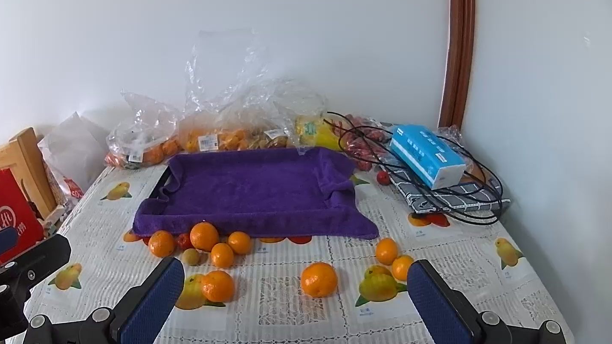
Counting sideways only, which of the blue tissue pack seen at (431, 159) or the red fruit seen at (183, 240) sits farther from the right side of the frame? the red fruit
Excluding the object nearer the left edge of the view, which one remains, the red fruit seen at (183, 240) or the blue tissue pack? the blue tissue pack
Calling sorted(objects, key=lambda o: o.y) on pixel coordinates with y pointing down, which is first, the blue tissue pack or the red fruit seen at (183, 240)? the blue tissue pack
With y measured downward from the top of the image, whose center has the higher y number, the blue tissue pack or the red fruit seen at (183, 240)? the red fruit
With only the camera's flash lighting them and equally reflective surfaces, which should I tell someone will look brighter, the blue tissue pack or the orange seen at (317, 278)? the orange
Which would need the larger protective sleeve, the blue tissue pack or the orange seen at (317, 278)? the blue tissue pack
